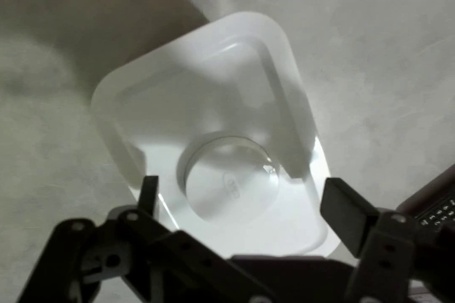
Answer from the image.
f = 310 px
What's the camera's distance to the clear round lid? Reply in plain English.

I'd estimate 17.4 cm.

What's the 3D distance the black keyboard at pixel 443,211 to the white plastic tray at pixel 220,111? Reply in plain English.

It's about 35.9 cm.

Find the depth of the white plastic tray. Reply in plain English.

About 16.4 cm from the camera.

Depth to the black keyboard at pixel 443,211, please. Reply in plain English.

Estimated at 36.3 cm.

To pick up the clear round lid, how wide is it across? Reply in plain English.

roughly 5.3 cm

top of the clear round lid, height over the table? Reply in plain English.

It reaches 17.0 cm.

